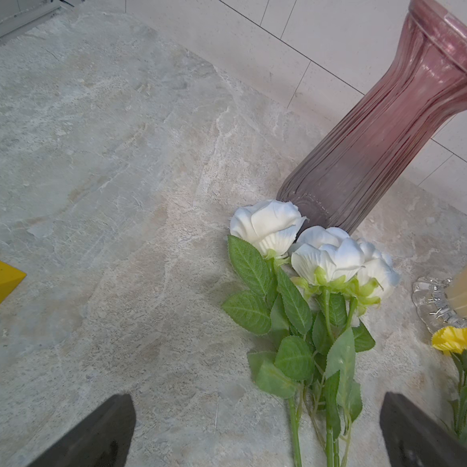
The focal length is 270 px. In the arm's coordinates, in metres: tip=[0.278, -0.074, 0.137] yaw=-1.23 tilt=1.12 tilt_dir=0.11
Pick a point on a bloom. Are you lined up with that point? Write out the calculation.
Bloom: pixel (267, 223)
Where the gripper would land, going straight down: (185, 423)
Error right in the image: about 0.043 m
Error up in the image: about 0.146 m
Image right, in the arm's axes = (cos(yaw), sin(yaw)) = (cos(-1.23), sin(-1.23)) = (0.334, -0.942)
Image up, in the arm's axes = (-sin(yaw), cos(yaw)) = (0.942, 0.334)
Move = error right * image right + error up * image up = 0.043 * (0.334, -0.942) + 0.146 * (0.942, 0.334) = (0.152, 0.008) m
Goal = tip + move = (0.278, -0.074) + (0.152, 0.008) = (0.430, -0.066) m
Length of the move = sqrt(0.152^2 + 0.008^2) = 0.152 m
Lined up (within 0.02 m)? 0.152 >= 0.02, so no
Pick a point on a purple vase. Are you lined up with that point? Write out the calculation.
Purple vase: pixel (446, 75)
Where the gripper would land, going straight down: (185, 423)
Error right in the image: about 0.117 m
Error up in the image: about 0.192 m
Image right, in the arm's axes = (cos(yaw), sin(yaw)) = (cos(-1.23), sin(-1.23)) = (0.334, -0.942)
Image up, in the arm's axes = (-sin(yaw), cos(yaw)) = (0.942, 0.334)
Move = error right * image right + error up * image up = 0.117 * (0.334, -0.942) + 0.192 * (0.942, 0.334) = (0.220, -0.046) m
Goal = tip + move = (0.278, -0.074) + (0.220, -0.046) = (0.498, -0.120) m
Length of the move = sqrt(0.220^2 + (-0.046)^2) = 0.225 m
Lined up (within 0.02 m)? 0.225 >= 0.02, so no
